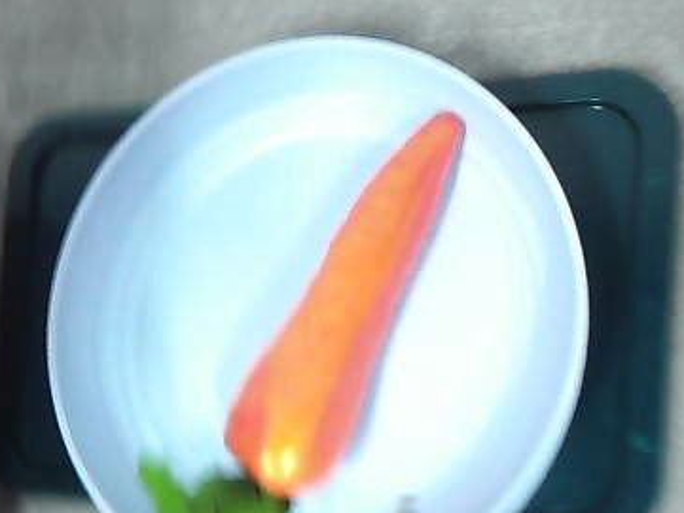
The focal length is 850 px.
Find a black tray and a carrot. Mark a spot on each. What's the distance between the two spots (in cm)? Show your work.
Black tray: pixel (603, 125), depth ≈ 28.5 cm
Carrot: pixel (300, 404), depth ≈ 27.3 cm
Offset across the image ≈ 13.6 cm
Depth offset = 28.5 - 27.3 = 1.2 cm
Total distance = sqrt(offset across the image^2 + depth offset^2) = sqrt(13.6^2 + 1.2^2) = 13.7 cm
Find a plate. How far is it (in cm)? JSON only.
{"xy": [213, 211], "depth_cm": 32.3}
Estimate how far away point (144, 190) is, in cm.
32.1
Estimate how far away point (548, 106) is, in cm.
29.1
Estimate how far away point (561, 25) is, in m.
0.296
